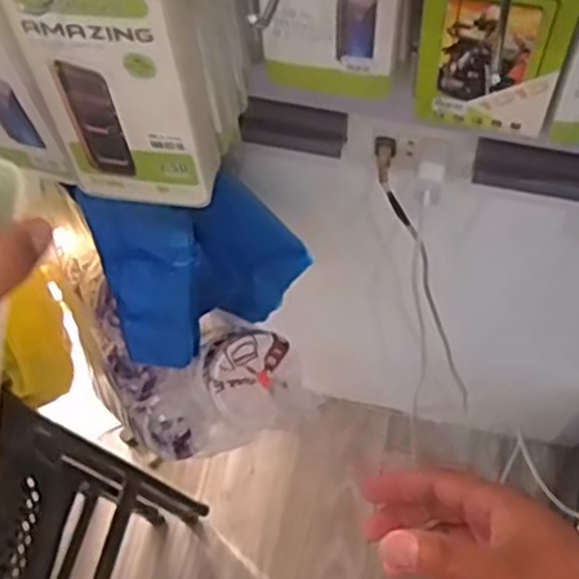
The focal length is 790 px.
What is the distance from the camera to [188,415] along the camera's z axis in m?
0.812

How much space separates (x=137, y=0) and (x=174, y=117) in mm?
77

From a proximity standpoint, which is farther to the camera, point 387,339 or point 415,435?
point 415,435

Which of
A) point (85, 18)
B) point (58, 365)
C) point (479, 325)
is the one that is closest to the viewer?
point (85, 18)

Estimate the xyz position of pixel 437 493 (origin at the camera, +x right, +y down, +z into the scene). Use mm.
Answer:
(89, 122, 470)

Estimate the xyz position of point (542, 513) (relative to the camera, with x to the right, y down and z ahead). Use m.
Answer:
(0.138, 0.123, 0.426)

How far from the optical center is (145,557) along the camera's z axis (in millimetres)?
1352

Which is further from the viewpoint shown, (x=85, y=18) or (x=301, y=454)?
(x=301, y=454)

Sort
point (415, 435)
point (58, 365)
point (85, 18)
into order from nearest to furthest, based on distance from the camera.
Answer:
point (85, 18) → point (58, 365) → point (415, 435)

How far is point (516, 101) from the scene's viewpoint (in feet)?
1.639

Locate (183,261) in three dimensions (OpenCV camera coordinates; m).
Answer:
(-0.092, -0.025, 0.693)

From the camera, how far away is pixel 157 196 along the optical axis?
1.687 feet

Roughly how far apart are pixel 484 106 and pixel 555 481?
38.80 inches

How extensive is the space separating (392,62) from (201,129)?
5.47 inches

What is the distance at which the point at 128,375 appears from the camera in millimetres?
794

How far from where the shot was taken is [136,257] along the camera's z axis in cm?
69.0

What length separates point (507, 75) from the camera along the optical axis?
0.482 meters

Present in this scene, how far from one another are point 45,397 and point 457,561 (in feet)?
1.944

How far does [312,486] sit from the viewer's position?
1.408m

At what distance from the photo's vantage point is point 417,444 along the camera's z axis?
1.379 meters

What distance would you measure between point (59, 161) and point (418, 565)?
331 millimetres

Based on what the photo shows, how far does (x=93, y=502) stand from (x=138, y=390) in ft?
1.644

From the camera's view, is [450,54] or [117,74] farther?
[450,54]
